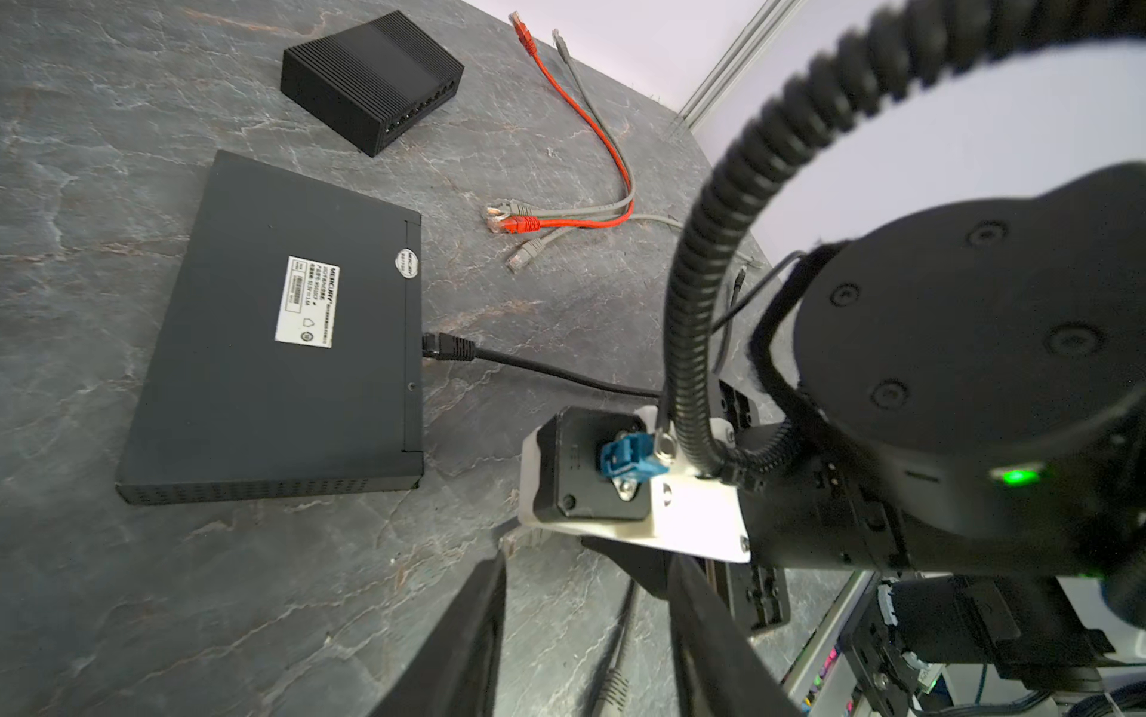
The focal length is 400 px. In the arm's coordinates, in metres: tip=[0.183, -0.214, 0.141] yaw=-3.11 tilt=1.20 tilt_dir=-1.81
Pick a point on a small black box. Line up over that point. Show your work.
Small black box: pixel (280, 407)
Going straight down, the gripper lands at: (411, 632)
Offset right in the image ~ -0.079 m
Offset up in the image ~ 0.071 m
Image right, in the arm's axes = (cos(yaw), sin(yaw)) = (cos(-3.11), sin(-3.11)) = (-1.000, -0.032)
Image up, in the arm's axes = (-sin(yaw), cos(yaw)) = (0.032, -1.000)
Move = offset right * image right + offset up * image up = -0.079 * (-1.000, -0.032) + 0.071 * (0.032, -1.000) = (0.081, -0.068) m
Goal = tip + move = (0.183, -0.214) + (0.081, -0.068) = (0.264, -0.282) m
Distance to move = sqrt(0.081**2 + (-0.068)**2) = 0.106 m
Lined up already (within 0.02 m)? 0.106 >= 0.02, so no
